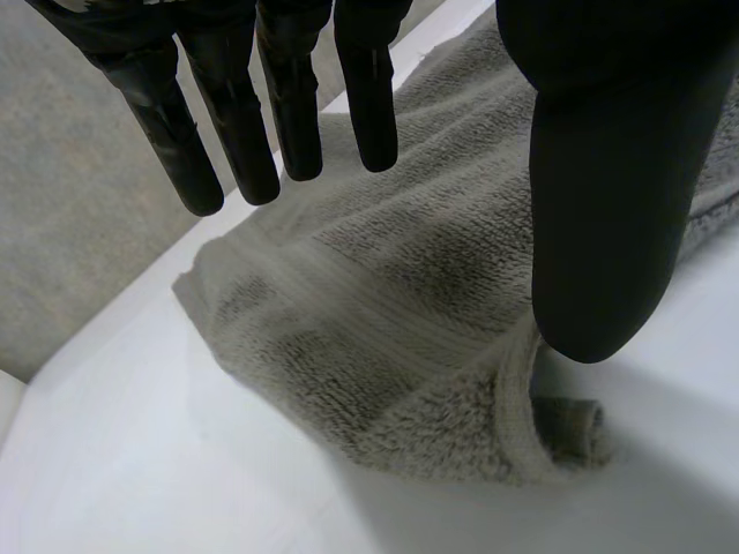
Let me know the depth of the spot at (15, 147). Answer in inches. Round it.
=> About 20 inches
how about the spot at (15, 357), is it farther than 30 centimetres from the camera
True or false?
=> True
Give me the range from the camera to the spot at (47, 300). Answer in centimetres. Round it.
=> About 57 centimetres
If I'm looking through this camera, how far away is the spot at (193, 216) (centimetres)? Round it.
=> About 62 centimetres
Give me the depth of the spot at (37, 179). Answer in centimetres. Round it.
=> About 53 centimetres
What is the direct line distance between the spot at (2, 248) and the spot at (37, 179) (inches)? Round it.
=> About 4 inches
